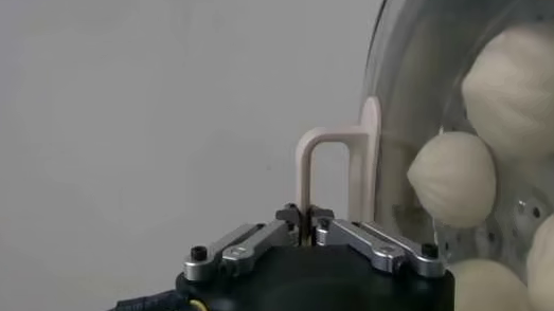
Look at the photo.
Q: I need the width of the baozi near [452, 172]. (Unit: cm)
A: About 6.1 centimetres
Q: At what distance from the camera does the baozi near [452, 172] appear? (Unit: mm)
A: About 256 millimetres
